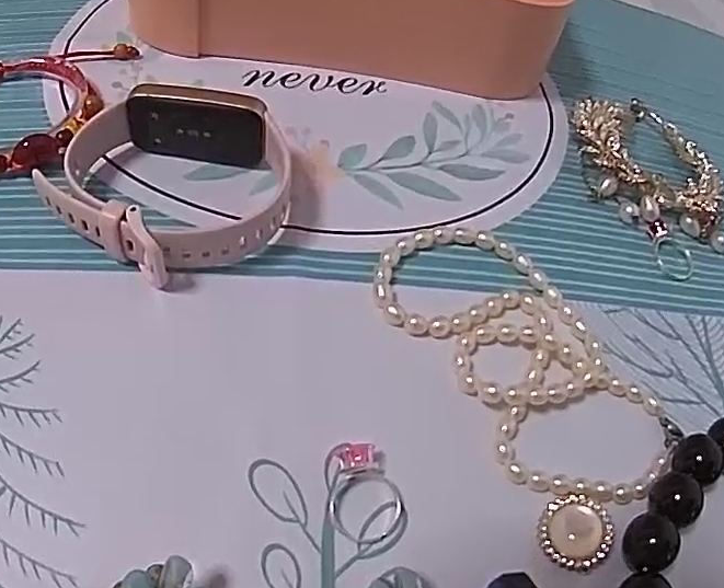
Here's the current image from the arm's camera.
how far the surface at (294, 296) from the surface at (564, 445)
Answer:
Approx. 3.3 inches.
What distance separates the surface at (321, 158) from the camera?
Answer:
Approx. 8.6 inches.
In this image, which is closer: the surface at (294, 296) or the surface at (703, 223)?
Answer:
The surface at (294, 296).
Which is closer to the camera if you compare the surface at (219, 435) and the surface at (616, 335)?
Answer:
The surface at (219, 435).
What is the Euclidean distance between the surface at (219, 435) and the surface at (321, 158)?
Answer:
Approx. 4.0 inches.
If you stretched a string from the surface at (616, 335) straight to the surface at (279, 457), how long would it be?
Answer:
Approx. 4.3 inches.
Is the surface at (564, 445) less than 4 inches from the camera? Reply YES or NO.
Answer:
NO.
